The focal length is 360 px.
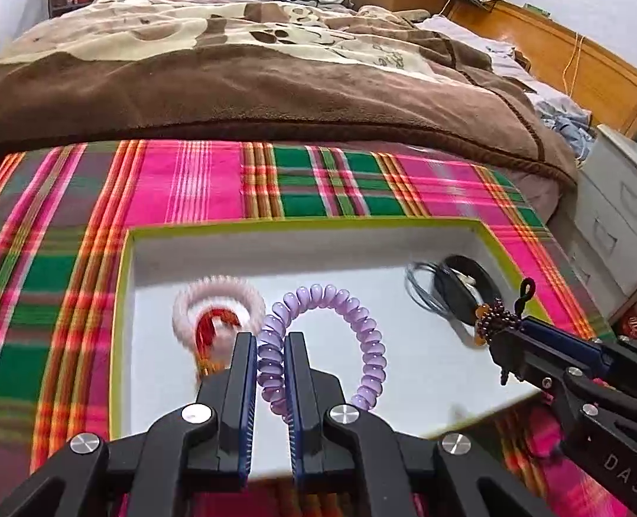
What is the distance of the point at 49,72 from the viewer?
1.607 feet

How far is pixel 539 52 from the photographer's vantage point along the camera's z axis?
129.0 cm

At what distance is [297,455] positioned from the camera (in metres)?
0.072

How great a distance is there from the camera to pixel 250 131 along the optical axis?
604 millimetres

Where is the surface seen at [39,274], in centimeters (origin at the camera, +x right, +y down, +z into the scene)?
(-19.1, 1.3, 19.7)

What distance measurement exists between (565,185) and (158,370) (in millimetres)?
1096

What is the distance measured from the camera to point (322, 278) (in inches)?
9.89

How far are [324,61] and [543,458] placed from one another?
893 millimetres

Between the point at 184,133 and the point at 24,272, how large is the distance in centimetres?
43.7

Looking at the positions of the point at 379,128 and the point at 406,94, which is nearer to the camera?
the point at 379,128

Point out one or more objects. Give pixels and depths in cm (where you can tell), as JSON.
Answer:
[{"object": "plaid cloth", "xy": [41, 262], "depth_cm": 20.3}, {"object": "black band", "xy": [457, 287]}, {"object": "brown blanket", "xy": [247, 85], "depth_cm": 61.9}, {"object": "pink coil bracelet", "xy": [218, 294]}, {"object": "dark purple bead string", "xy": [497, 317]}, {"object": "purple coil bracelet", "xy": [366, 326]}]

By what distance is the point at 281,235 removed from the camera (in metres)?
0.243

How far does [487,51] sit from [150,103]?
152.5 centimetres

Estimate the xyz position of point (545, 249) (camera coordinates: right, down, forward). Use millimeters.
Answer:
(255, -8, 349)

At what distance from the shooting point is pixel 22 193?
234mm

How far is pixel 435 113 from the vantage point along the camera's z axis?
0.732 m

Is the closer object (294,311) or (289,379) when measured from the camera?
(289,379)

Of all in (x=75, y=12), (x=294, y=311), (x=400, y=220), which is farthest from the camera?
(x=75, y=12)
